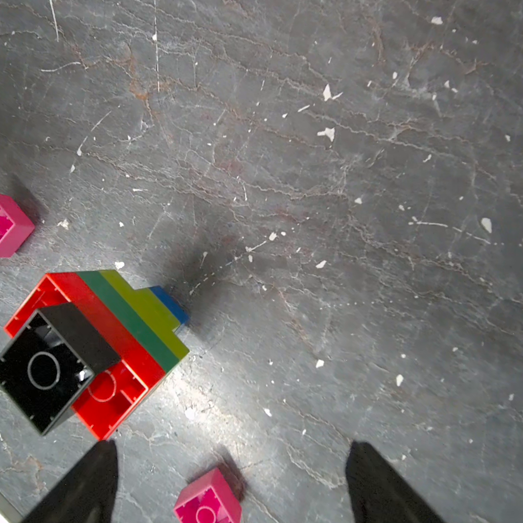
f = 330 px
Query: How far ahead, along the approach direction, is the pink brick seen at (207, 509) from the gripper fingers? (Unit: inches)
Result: 2.5 inches.
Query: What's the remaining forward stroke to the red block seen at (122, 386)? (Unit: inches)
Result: Around 1.5 inches forward.
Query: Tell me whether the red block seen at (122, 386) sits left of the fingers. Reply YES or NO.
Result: YES
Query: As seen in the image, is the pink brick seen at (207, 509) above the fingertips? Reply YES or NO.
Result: NO.
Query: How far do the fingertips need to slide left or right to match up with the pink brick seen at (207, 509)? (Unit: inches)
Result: About 0.8 inches to the left, I think.
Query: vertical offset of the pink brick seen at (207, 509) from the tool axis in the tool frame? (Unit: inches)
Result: 5.5 inches down relative to the gripper axis.
